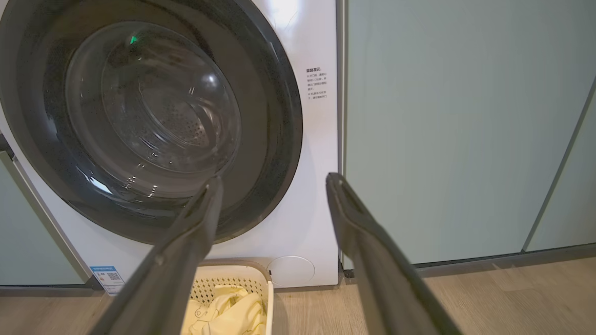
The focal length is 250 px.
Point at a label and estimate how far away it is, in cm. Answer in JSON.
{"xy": [315, 75], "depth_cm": 36.2}
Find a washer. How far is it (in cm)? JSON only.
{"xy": [151, 71], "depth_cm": 38.6}
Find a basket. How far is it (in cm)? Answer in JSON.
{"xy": [238, 272], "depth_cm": 53.8}
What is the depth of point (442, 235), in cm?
51.2
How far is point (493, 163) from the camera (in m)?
0.432
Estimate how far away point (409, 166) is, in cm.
43.3
